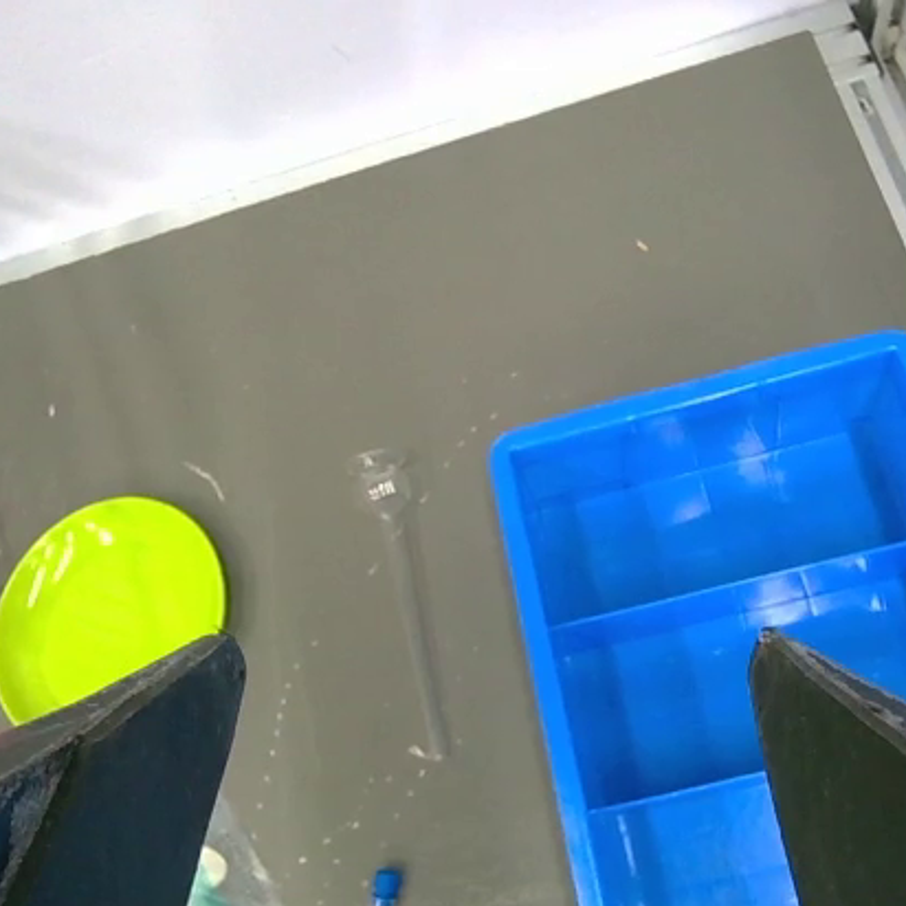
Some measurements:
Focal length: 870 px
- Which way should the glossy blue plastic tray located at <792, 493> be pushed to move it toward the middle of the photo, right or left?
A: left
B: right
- A: left
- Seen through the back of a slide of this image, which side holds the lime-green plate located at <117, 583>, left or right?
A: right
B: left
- A: right
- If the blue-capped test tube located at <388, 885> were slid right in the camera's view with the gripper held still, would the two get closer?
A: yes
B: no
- A: yes
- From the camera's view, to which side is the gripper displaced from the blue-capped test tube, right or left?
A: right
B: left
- A: right
